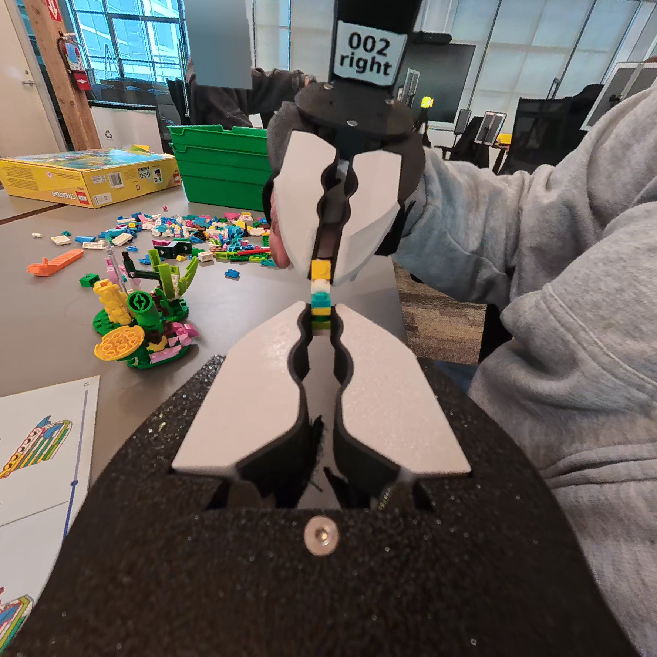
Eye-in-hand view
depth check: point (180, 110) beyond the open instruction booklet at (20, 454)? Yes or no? yes
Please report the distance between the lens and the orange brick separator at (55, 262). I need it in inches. approx. 13 in
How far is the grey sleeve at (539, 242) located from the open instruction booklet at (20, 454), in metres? approx. 0.41 m
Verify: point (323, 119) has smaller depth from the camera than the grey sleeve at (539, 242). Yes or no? yes
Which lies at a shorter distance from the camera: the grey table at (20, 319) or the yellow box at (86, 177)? the grey table
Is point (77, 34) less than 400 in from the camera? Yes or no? yes
